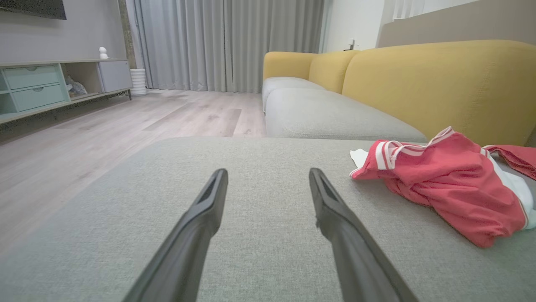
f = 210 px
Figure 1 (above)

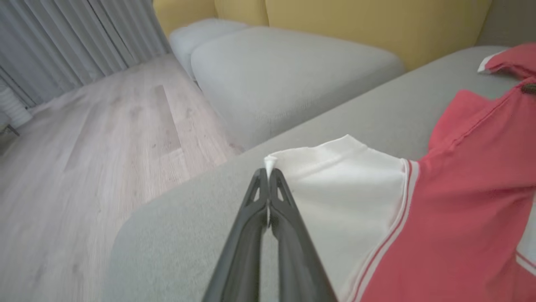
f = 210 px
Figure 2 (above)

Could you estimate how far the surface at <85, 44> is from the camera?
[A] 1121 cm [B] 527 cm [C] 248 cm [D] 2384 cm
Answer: [C] 248 cm
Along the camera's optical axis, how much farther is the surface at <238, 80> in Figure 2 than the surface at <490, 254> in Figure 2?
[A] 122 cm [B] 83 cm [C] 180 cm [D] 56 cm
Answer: [D] 56 cm
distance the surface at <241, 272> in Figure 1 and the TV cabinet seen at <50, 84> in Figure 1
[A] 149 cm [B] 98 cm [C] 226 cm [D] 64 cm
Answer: [C] 226 cm
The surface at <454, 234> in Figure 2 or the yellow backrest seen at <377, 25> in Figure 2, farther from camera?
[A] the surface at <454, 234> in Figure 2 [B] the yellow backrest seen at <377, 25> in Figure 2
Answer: [B] the yellow backrest seen at <377, 25> in Figure 2
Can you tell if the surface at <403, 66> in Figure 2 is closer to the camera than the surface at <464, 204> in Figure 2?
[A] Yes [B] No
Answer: [B] No
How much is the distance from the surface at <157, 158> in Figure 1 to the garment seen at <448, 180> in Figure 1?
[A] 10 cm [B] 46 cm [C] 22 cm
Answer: [B] 46 cm
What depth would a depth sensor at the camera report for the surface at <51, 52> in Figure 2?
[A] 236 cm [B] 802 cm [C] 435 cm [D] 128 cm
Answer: [A] 236 cm
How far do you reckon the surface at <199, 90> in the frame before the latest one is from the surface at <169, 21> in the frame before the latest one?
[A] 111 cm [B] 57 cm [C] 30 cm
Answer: [A] 111 cm
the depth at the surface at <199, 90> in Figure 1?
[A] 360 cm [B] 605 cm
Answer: [A] 360 cm
